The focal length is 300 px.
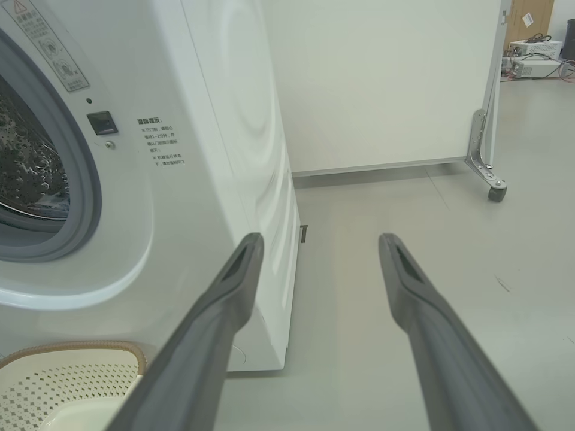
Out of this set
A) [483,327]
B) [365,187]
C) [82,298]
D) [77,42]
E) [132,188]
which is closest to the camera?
[77,42]

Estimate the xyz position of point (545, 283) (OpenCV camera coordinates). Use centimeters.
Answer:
(58.0, 15.1, 59.0)

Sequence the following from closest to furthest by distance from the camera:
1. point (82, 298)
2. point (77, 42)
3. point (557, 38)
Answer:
point (77, 42) < point (82, 298) < point (557, 38)

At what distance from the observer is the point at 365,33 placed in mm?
804

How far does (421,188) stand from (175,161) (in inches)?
36.41

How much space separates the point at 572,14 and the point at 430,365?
3.987 metres

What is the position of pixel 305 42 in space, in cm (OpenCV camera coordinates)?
(5.1, -47.5, 82.9)

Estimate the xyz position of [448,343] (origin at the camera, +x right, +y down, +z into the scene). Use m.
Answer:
(0.038, 0.031, 0.064)

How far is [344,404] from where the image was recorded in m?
0.470

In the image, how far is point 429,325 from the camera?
0.071 metres

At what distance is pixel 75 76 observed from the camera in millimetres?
284

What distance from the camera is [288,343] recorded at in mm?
592

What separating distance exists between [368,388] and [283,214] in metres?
0.386

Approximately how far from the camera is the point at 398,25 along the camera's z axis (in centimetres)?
78.8

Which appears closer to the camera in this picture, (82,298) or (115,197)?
(115,197)

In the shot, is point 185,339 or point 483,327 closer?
point 185,339

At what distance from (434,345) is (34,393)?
2.343 ft

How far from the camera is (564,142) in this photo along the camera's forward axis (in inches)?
44.86

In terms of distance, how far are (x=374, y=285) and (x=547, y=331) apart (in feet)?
1.152

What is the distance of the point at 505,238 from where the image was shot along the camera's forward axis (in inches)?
28.72

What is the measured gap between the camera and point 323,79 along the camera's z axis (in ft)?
2.867

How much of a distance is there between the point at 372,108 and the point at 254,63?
506mm
